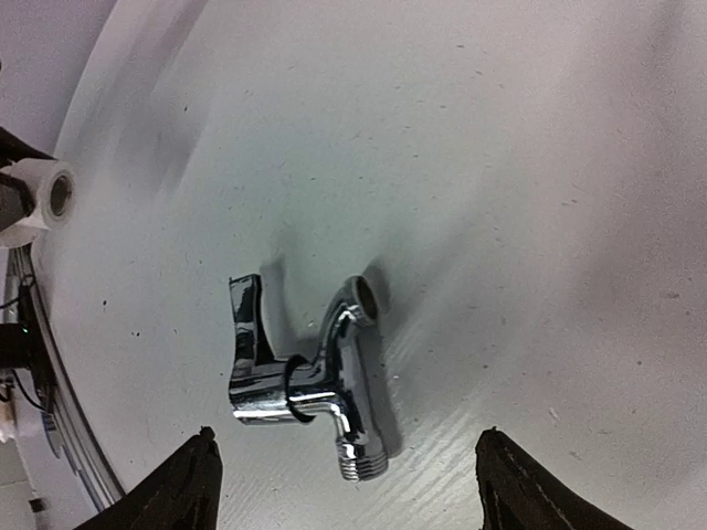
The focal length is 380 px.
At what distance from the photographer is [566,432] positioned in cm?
10.8

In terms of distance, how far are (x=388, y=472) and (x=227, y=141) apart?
7.44 inches

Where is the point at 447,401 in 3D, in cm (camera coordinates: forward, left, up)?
(13.2, -3.8, -5.0)

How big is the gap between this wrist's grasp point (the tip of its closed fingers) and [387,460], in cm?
5.6

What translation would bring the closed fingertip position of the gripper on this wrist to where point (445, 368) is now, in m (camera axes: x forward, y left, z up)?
(0.040, -0.035, 0.013)

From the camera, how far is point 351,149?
0.522 ft

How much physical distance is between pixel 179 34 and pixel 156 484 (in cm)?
31.3

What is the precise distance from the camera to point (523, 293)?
12.0 centimetres

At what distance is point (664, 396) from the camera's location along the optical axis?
0.091m

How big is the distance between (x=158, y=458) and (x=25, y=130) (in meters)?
0.489

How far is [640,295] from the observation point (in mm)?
99

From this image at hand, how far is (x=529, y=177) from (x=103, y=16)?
0.572 m

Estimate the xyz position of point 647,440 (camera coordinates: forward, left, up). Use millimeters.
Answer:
(92, -103, -60)

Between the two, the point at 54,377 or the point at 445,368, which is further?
the point at 54,377

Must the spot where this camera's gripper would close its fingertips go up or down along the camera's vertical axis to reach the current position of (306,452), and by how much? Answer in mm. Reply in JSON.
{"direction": "down", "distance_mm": 37}

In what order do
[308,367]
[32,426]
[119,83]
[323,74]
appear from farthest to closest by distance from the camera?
[32,426], [119,83], [323,74], [308,367]

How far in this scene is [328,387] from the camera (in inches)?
5.34

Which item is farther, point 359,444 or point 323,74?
point 323,74

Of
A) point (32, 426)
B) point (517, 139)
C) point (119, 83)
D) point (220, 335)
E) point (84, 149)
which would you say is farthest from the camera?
point (32, 426)

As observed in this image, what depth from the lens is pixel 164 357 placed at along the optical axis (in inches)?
9.01

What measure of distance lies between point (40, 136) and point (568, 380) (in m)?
0.645

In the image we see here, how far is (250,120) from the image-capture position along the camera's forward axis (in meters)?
0.194

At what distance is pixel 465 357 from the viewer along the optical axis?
0.130 metres

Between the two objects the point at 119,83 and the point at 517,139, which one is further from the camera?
the point at 119,83

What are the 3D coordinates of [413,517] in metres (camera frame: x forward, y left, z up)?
(0.135, -0.029, -0.106)

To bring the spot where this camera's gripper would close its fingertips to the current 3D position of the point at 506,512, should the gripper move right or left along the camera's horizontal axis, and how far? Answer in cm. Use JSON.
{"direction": "right", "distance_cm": 3.9}

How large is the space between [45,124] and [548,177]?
2.003ft
